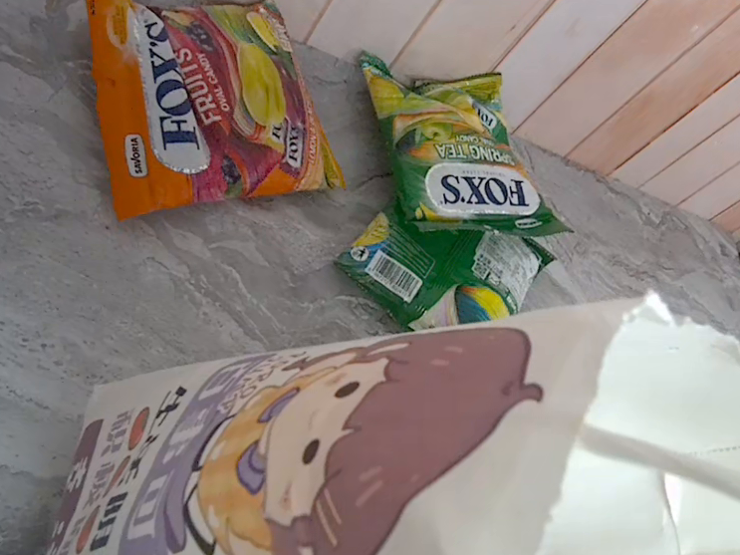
Query: Would the orange packet @ x=204, y=100 go between two walls 6 cm apart?
Result: No
Query: How far away does the orange packet @ x=204, y=100 sit from the point where this was shot? A rough figure will do.
Result: From the lens, the orange packet @ x=204, y=100 is about 39 cm away.
